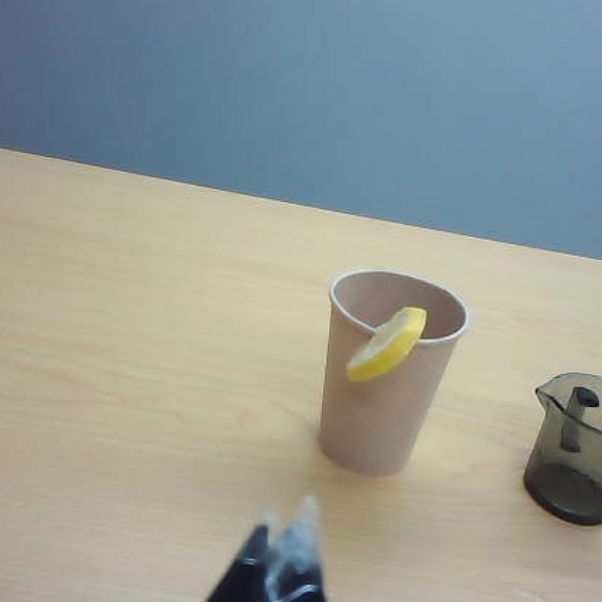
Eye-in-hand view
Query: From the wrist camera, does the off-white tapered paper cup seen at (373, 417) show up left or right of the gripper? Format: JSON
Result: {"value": "right"}
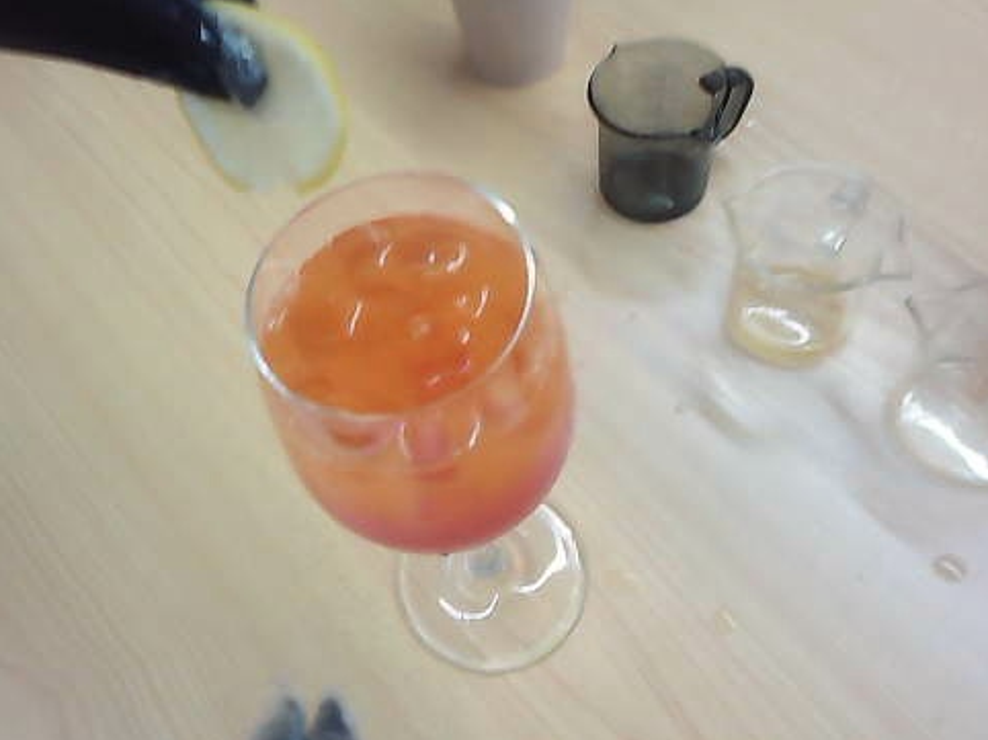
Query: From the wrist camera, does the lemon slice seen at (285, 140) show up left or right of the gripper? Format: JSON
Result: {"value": "left"}
